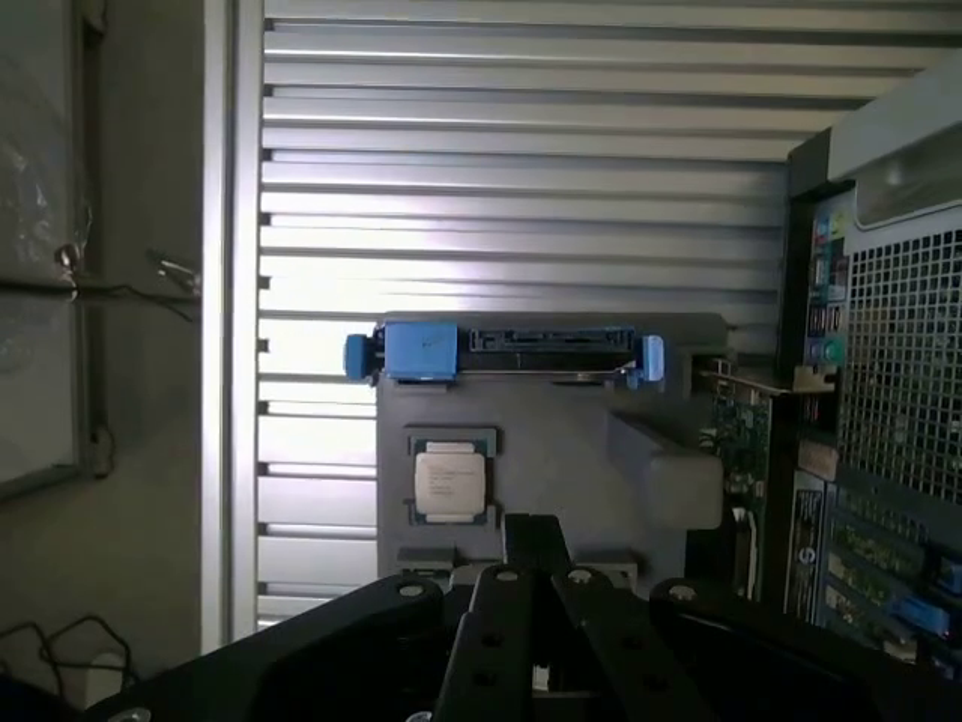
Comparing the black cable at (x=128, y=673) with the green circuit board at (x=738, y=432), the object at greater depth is the black cable.
